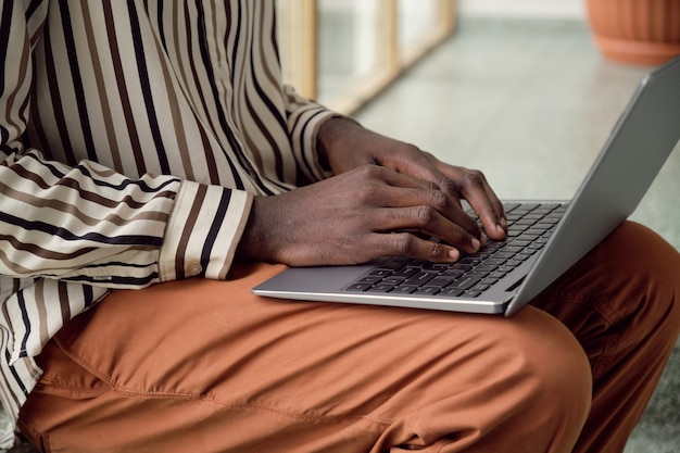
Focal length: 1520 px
Question: is the shirt cuff at (203,231) thinner than 0.048 metres across
(Y/N)
Answer: N.

